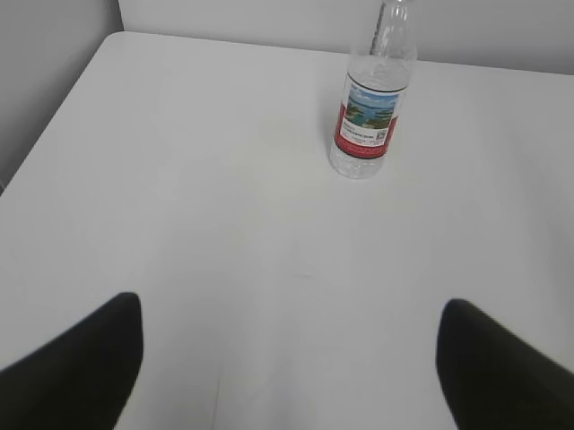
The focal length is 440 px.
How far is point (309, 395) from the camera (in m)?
0.341
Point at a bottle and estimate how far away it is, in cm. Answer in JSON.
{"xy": [381, 64], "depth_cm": 40.9}
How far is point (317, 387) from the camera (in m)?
0.346
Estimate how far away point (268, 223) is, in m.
0.456
